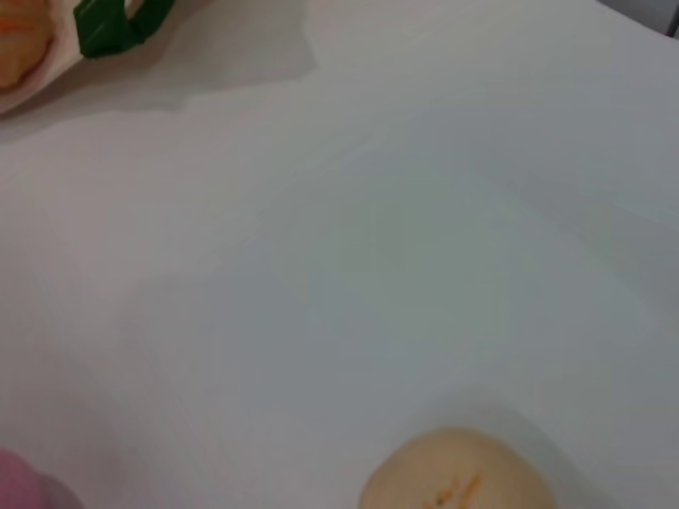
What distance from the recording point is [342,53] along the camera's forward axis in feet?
1.080

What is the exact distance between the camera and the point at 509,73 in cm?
31.3

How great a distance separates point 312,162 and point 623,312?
0.152 meters

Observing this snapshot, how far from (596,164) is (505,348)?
9.5 centimetres

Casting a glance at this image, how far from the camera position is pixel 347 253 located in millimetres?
286

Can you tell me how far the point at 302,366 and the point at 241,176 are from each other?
0.327ft

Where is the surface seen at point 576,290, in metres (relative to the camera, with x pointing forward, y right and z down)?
(0.266, 0.095, 0.014)

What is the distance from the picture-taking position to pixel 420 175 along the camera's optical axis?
29.7cm

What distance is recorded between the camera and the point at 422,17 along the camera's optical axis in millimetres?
333

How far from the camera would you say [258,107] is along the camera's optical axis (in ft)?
1.061

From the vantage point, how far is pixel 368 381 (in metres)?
0.261

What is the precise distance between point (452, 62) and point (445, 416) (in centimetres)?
17.3

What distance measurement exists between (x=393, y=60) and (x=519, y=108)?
6.8 cm

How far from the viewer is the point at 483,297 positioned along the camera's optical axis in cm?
27.0

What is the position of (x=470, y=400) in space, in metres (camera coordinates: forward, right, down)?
(0.252, 0.048, 0.057)

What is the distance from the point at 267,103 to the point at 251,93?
0.42 inches

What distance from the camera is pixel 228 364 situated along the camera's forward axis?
0.892 ft

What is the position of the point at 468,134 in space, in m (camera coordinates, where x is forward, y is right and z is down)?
(0.302, 0.057, -0.057)
